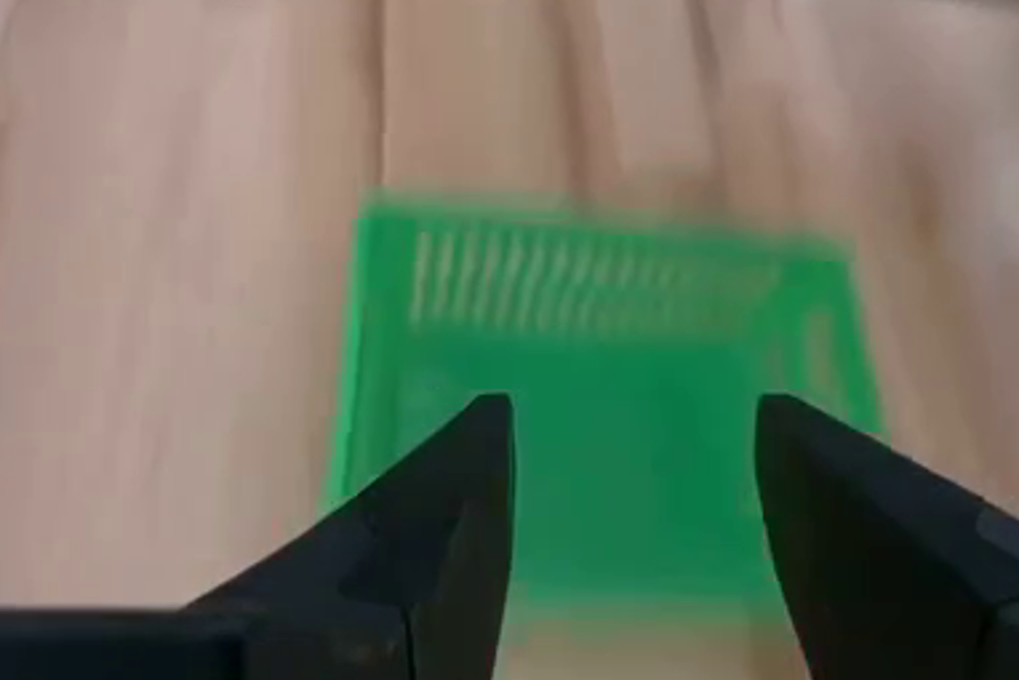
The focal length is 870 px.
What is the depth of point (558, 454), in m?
0.28
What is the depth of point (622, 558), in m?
0.27
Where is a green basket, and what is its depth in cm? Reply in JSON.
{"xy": [633, 324], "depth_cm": 29.9}
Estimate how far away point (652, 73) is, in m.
0.37
